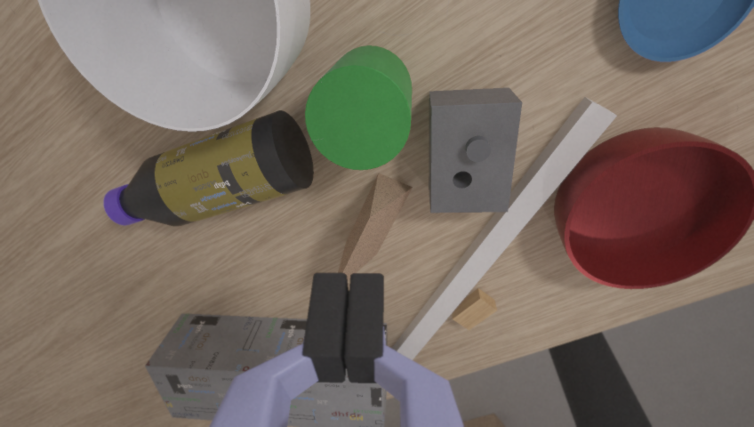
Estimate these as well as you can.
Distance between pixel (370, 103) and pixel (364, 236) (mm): 92
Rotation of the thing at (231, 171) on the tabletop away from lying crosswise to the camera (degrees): 20
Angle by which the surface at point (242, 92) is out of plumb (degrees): 6
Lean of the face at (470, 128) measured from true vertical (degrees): 90
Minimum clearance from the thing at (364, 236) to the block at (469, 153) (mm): 12
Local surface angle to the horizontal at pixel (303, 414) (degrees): 0
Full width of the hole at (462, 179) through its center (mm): 13
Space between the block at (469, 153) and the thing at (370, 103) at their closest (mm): 12
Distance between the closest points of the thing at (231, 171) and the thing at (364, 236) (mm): 43
